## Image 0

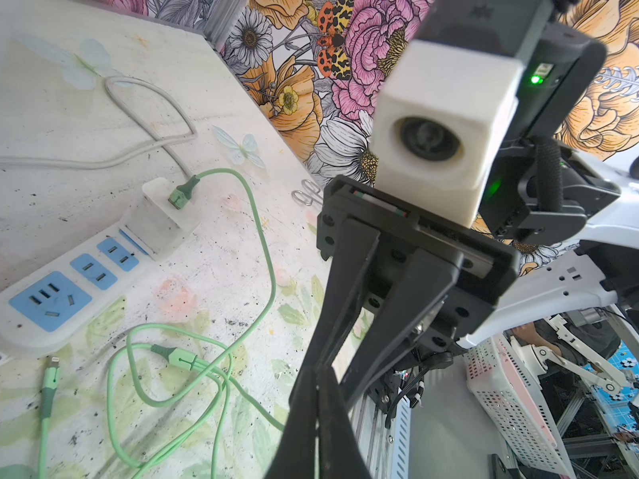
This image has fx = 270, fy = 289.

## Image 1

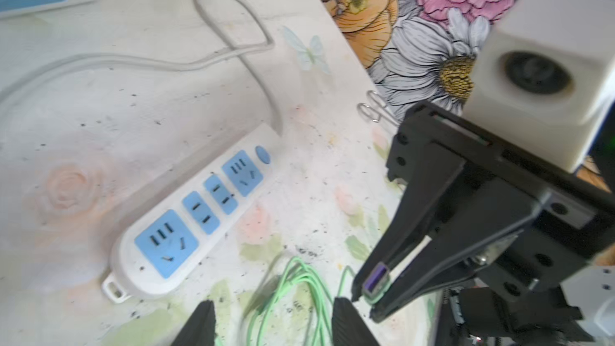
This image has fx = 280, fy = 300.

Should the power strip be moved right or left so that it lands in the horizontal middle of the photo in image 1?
right
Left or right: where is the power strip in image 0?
left
